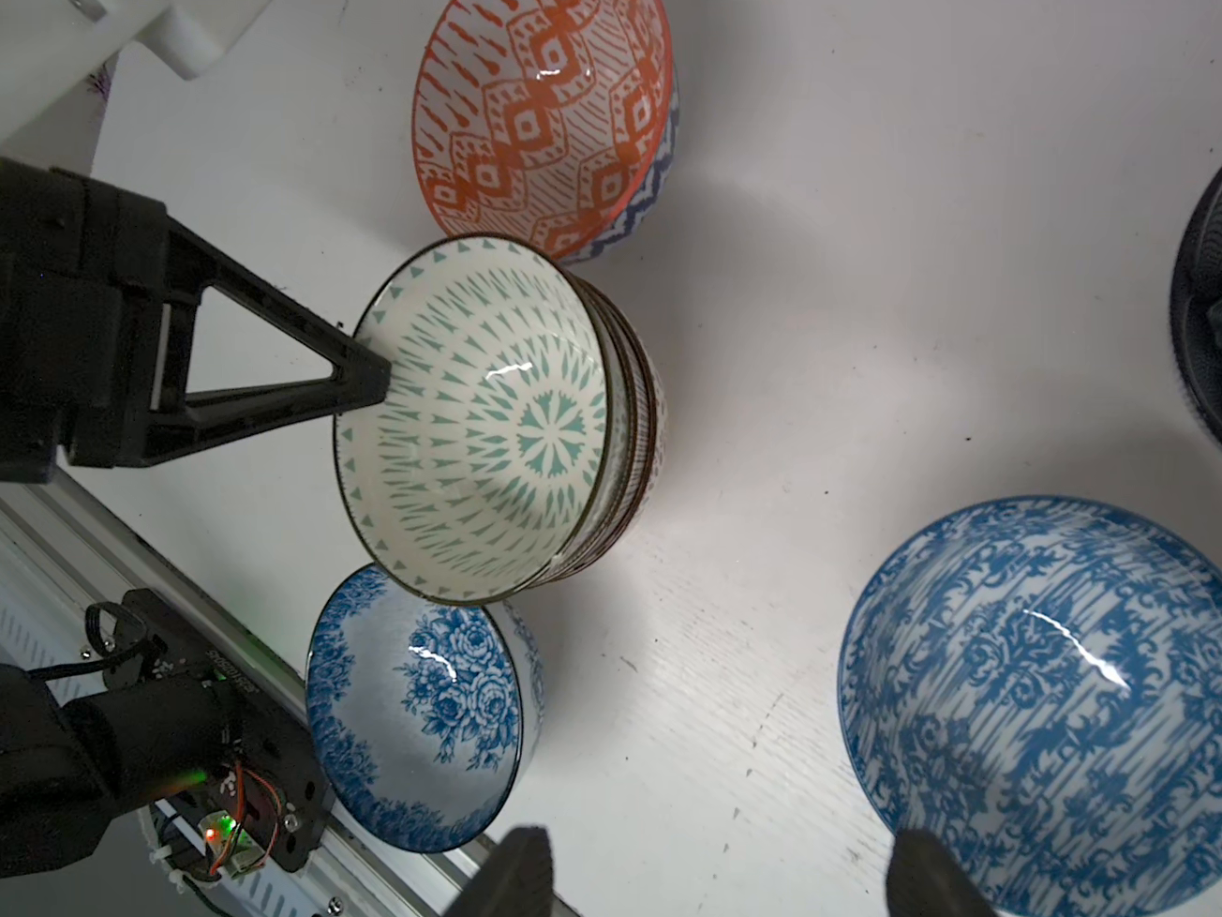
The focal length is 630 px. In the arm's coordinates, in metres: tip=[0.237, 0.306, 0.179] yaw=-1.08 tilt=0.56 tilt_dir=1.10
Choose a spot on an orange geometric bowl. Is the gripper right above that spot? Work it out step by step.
Orange geometric bowl: at (547, 71)
Where the gripper would land: (828, 669)
Error right in the picture ≈ -0.131 m
Error up in the picture ≈ 0.225 m
Picture right, in the arm's axes = (cos(yaw), sin(yaw)) = (cos(-1.08), sin(-1.08)) = (0.471, -0.882)
Picture up, in the arm's axes = (-sin(yaw), cos(yaw)) = (0.882, 0.471)
Move = error right · picture right + error up · picture up = -0.131 · (0.471, -0.882) + 0.225 · (0.882, 0.471) = (0.137, 0.222) m
Goal = tip + move = (0.237, 0.306) + (0.137, 0.222) = (0.374, 0.528) m
Distance to move = √(0.137² + 0.222²) = 0.261 m
Lined up (within 0.02 m)? 0.261 ≥ 0.02, so no
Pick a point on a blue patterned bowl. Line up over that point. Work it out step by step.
Blue patterned bowl: at (1066, 708)
Where the gripper would land: (828, 669)
Error right in the picture ≈ 0.076 m
Error up in the picture ≈ -0.017 m
Picture right, in the arm's axes = (cos(yaw), sin(yaw)) = (cos(-1.08), sin(-1.08)) = (0.471, -0.882)
Picture up, in the arm's axes = (-sin(yaw), cos(yaw)) = (0.882, 0.471)
Move = error right · picture right + error up · picture up = 0.076 · (0.471, -0.882) + (-0.017) · (0.882, 0.471) = (0.021, -0.075) m
Goal = tip + move = (0.237, 0.306) + (0.021, -0.075) = (0.258, 0.231) m
Distance to move = √(0.021² + (-0.075)²) = 0.078 m
Lined up already (within 0.02 m)? 0.078 ≥ 0.02, so no
